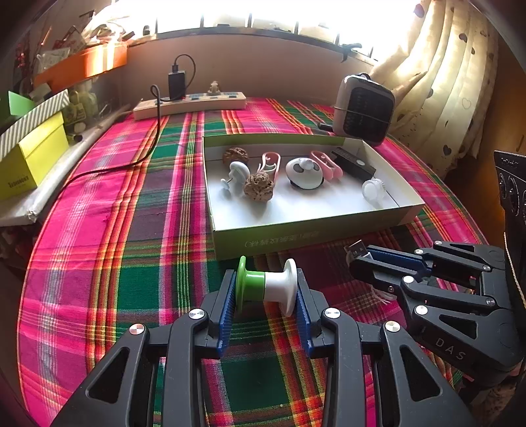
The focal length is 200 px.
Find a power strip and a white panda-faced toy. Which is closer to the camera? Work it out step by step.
Power strip: at (229, 100), depth ≈ 37.4 cm
White panda-faced toy: at (304, 172), depth ≈ 21.4 cm
Depths: 21.4 < 37.4
Closer: white panda-faced toy
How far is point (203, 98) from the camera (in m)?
0.366
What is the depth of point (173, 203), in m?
0.186
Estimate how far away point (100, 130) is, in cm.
32.5
